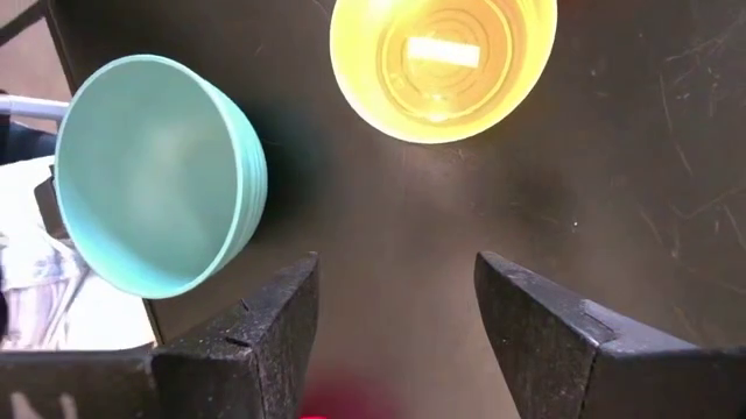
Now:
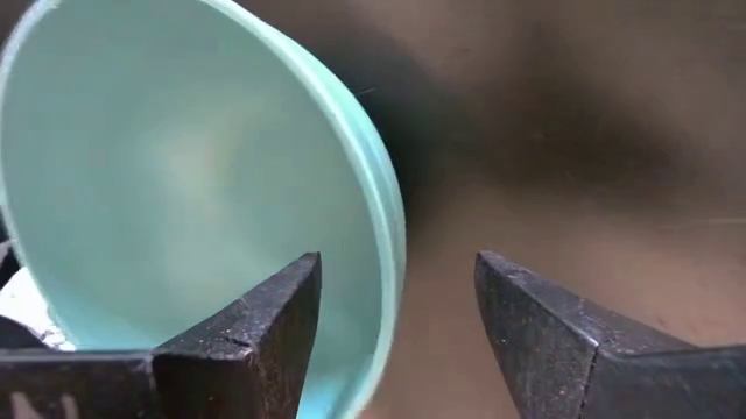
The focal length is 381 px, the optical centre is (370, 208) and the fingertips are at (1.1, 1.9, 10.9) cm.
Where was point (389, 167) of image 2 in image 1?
[262, 183]
